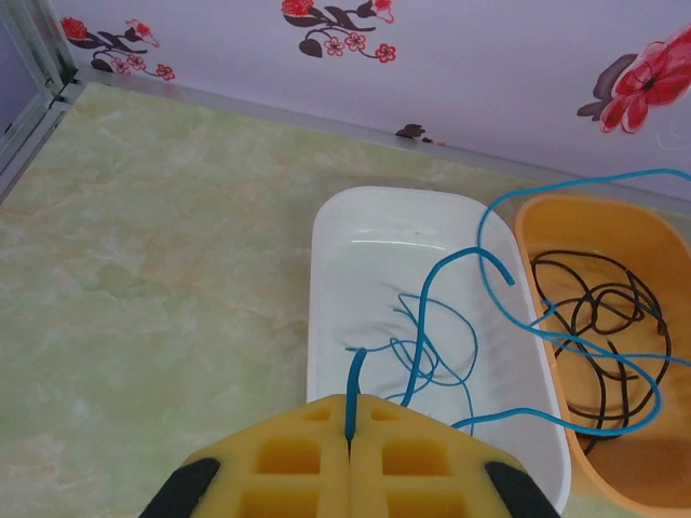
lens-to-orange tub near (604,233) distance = 40 cm
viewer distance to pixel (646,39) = 37 cm
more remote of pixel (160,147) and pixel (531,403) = pixel (160,147)
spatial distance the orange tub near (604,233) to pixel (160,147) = 44 cm
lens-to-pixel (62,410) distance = 28 cm
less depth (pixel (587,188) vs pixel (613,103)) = pixel (613,103)
